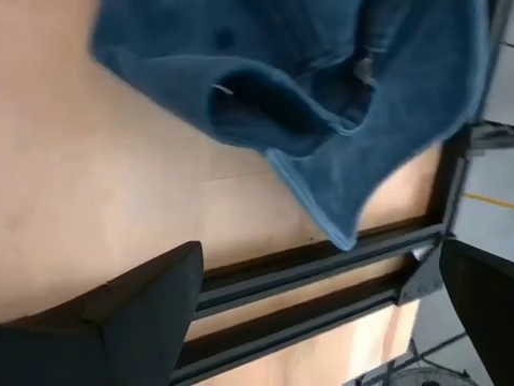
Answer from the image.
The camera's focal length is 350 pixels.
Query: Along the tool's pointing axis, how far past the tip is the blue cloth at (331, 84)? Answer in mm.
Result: 107 mm
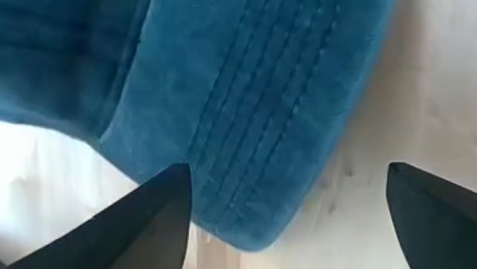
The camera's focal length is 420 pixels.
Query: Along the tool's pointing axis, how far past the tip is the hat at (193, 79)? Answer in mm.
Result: 49 mm
